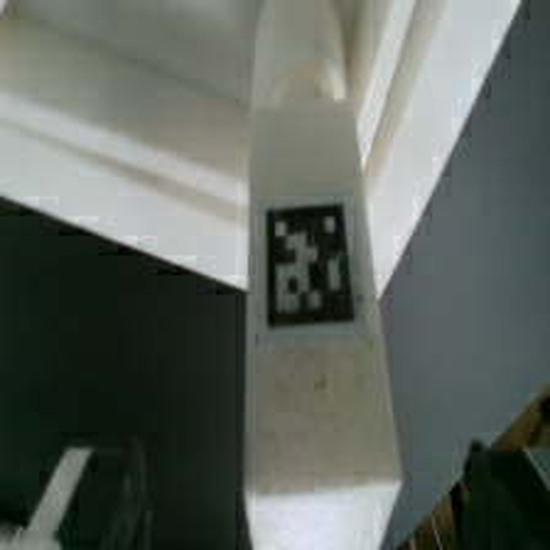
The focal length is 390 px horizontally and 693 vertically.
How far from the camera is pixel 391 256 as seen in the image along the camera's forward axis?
0.516ft

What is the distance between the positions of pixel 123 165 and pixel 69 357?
12.9 centimetres

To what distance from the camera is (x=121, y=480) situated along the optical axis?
0.075 metres

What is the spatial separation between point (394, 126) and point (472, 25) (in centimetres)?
2.8

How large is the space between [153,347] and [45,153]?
0.104 metres

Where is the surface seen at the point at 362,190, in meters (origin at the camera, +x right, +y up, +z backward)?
(0.021, 0.012, -0.100)

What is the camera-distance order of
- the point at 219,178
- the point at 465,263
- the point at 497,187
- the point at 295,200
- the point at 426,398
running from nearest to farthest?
the point at 295,200 < the point at 219,178 < the point at 497,187 < the point at 465,263 < the point at 426,398

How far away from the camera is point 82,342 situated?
0.757ft

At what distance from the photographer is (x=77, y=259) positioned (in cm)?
20.1

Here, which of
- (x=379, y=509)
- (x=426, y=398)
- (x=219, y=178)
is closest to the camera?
(x=379, y=509)

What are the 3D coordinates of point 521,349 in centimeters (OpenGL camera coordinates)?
(14.1, -2.6, -22.7)

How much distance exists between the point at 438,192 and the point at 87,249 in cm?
17.3

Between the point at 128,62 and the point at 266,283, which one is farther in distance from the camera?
the point at 128,62

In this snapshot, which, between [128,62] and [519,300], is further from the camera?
[519,300]

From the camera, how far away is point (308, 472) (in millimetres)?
74

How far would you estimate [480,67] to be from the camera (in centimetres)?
12.0

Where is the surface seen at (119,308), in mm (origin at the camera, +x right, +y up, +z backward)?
(-89, -12, -217)

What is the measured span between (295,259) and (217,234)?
68 mm

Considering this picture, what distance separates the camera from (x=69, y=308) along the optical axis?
0.715ft

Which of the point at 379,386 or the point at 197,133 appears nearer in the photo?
the point at 379,386

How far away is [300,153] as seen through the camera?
0.345 ft

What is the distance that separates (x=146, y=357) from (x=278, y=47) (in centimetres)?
15.4

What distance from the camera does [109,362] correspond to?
239 millimetres
